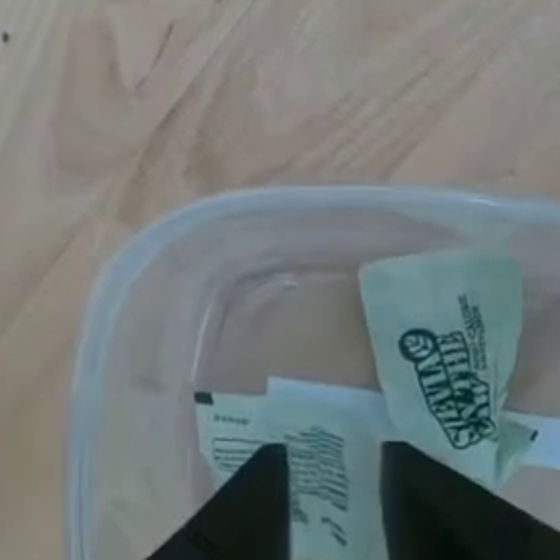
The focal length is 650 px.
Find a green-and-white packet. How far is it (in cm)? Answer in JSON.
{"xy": [440, 295], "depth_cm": 13.3}
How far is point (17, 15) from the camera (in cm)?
14.8
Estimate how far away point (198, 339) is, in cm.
15.5
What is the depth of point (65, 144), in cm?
15.3
